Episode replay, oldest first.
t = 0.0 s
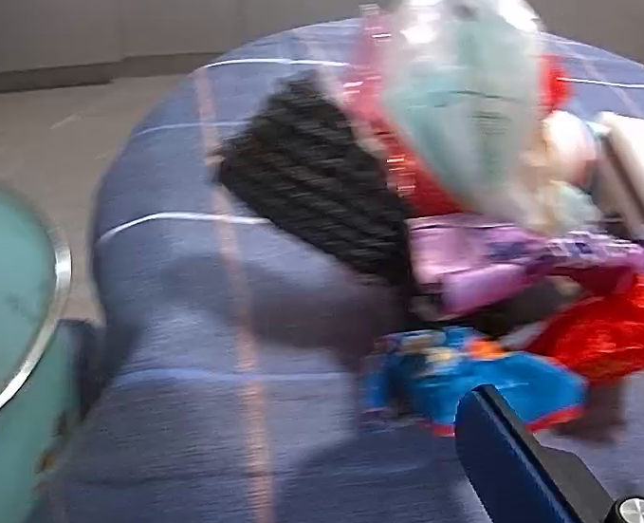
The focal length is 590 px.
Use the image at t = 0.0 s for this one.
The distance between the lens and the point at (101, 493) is 0.175m.
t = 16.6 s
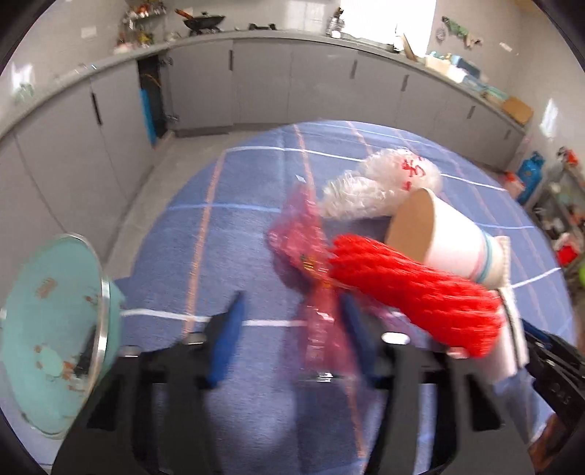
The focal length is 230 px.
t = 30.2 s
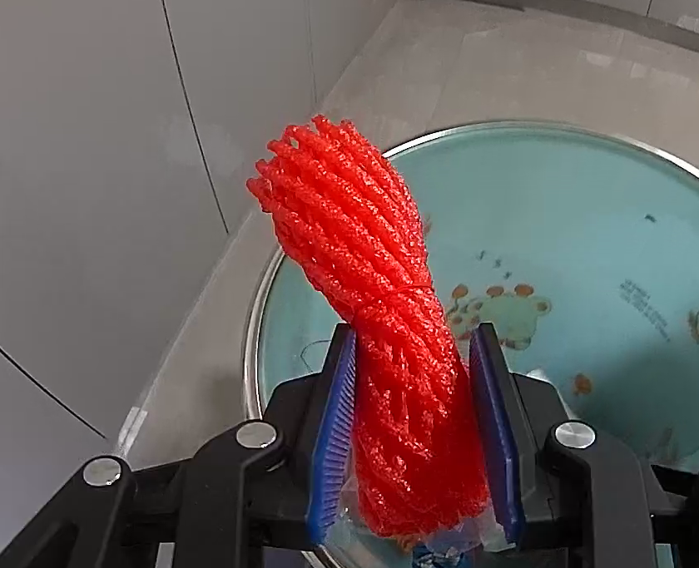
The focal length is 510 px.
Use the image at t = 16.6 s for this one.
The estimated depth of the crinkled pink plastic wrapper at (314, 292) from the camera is 0.129m.
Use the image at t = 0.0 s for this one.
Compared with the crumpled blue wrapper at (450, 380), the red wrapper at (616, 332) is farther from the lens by 0.051m.
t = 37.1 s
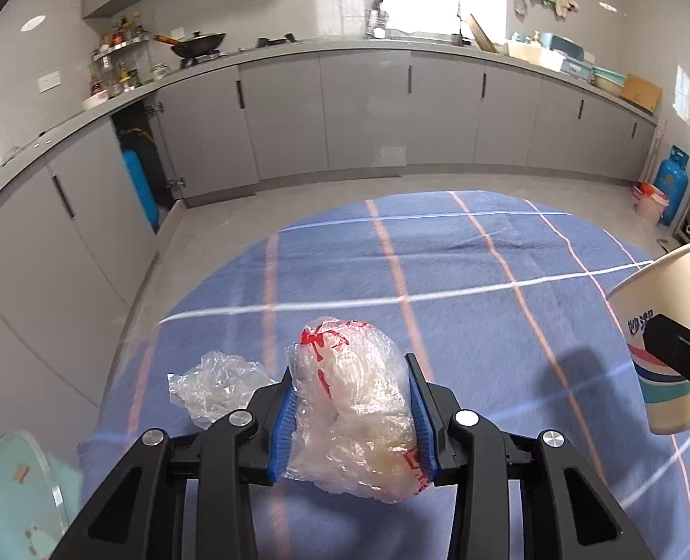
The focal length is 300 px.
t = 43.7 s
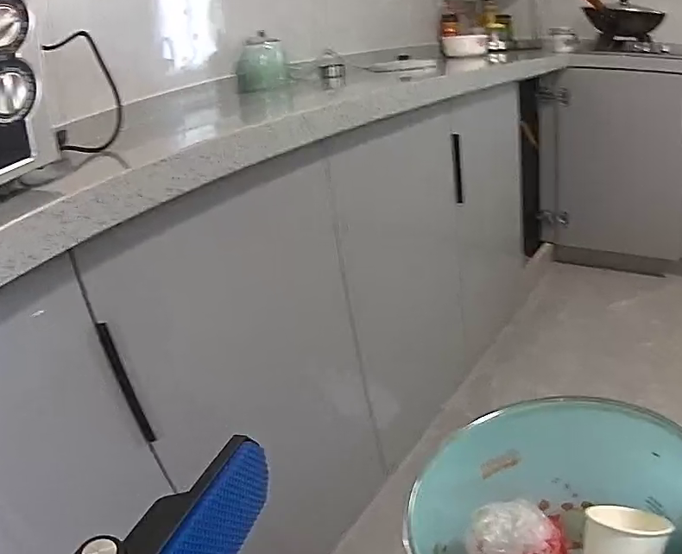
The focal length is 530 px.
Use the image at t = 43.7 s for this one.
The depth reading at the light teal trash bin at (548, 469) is 0.407m.
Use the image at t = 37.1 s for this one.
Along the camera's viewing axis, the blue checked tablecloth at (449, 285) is 0.205m out.
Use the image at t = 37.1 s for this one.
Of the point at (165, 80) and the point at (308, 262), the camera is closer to the point at (308, 262).
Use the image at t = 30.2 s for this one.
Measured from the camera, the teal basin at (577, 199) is 0.238m away.
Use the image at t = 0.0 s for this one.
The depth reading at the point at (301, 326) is 0.210m.
